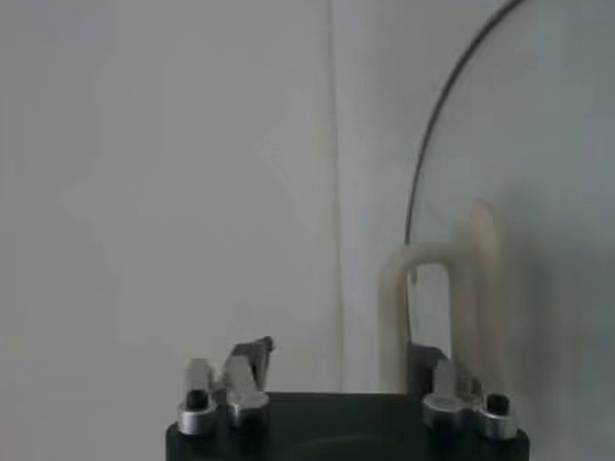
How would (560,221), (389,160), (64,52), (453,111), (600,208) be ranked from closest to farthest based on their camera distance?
(600,208) < (560,221) < (453,111) < (389,160) < (64,52)

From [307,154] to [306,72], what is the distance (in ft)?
0.321

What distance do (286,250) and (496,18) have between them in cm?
38.7

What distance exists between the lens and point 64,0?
518mm

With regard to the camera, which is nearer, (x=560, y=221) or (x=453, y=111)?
(x=560, y=221)

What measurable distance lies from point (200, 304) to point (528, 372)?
0.406m

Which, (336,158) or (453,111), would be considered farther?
(336,158)

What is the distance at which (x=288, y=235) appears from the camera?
567 mm

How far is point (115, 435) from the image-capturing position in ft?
1.833

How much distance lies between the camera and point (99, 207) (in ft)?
1.766

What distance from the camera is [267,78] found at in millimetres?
551

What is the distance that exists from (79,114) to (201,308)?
0.873 feet

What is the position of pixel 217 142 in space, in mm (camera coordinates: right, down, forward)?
(-108, -105, 549)

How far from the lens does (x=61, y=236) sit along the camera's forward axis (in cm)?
53.5

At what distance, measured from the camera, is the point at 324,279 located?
1.892ft

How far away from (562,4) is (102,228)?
1.658ft

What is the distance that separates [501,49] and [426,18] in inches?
3.60

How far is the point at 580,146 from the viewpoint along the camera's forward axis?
0.176 m

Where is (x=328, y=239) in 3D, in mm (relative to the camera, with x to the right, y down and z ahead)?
(26, 11, 572)

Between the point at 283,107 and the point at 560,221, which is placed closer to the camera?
the point at 560,221

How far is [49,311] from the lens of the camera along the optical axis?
1.770 ft

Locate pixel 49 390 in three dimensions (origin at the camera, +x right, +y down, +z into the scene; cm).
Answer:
(-30.9, 19.2, 54.6)

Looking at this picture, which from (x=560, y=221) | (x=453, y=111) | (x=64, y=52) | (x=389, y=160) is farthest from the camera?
(x=64, y=52)
